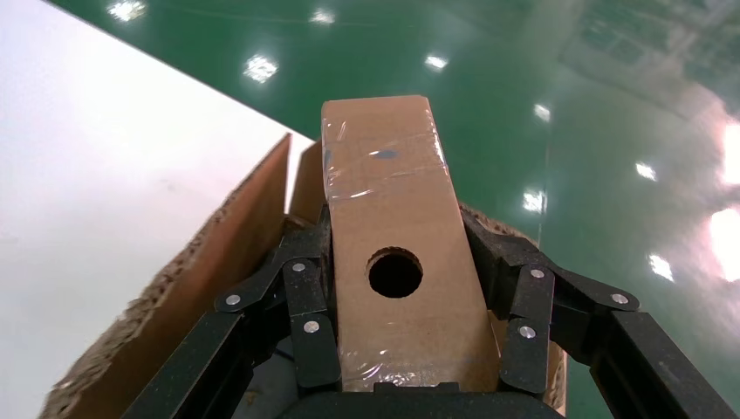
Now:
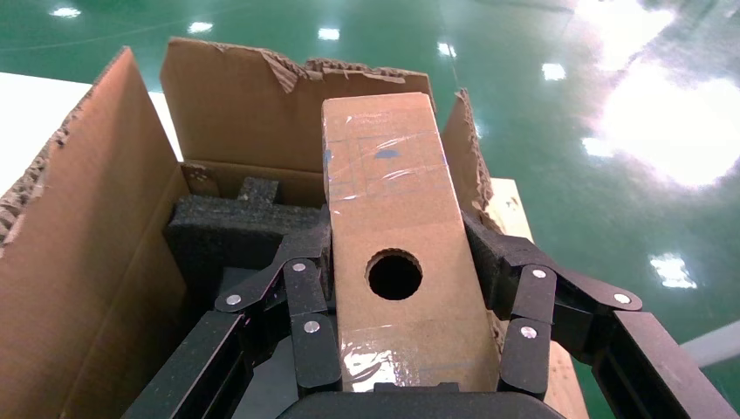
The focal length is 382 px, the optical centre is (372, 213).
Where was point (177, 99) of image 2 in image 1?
[308, 174]
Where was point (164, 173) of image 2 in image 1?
[272, 227]
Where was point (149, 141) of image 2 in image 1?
[273, 204]
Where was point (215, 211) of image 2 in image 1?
hidden
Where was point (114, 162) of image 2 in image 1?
[243, 228]
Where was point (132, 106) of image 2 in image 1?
[274, 179]
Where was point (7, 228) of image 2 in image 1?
[160, 296]
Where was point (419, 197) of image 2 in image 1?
moved
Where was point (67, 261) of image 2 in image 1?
[182, 315]
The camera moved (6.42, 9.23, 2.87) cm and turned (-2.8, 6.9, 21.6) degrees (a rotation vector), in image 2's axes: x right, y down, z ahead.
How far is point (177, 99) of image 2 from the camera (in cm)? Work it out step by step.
Same point in image 1: (308, 174)
Lens distortion: small
Corrected for the turn = (308, 174) rotated by (2.8, -6.9, -21.6) degrees = (246, 190)
Parallax in y = 190 − 99 = 91 px
Pixels from centre = 190 − 213 = -23 px
Depth = (focal length × move down − pixels from centre × move ahead) / parallax = (382 × 9.23 − (-23) × 2.87) / 91 = (3525.86 − (-66.01)) / 91 = 3591.87 / 91 = 39.5 cm
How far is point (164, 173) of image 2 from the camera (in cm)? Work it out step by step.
Same point in image 1: (272, 227)
Lens distortion: small
Corrected for the turn = (272, 227) rotated by (2.8, -6.9, -21.6) degrees = (232, 255)
Parallax in y = 255 − 173 = 82 px
Pixels from centre = 255 − 213 = 42 px
Depth = (focal length × move down − pixels from centre × move ahead) / parallax = (382 × 9.23 − 42 × 2.87) / 82 = (3525.86 − 120.54) / 82 = 3405.32 / 82 = 41.5 cm
